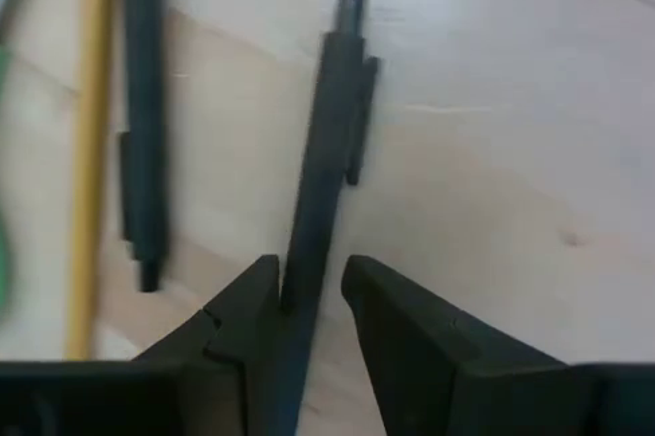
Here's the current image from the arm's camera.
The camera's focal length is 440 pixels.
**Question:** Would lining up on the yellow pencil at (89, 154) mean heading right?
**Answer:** No.

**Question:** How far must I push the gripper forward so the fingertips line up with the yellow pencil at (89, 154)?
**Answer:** Still 0.7 inches.

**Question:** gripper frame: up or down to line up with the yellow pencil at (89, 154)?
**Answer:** Move up.

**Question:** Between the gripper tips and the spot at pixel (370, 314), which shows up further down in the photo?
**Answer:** In the photo, the spot at pixel (370, 314) appears further down.

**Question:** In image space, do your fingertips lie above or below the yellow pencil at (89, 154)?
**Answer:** In the picture, the fingertips are below the yellow pencil at (89, 154).

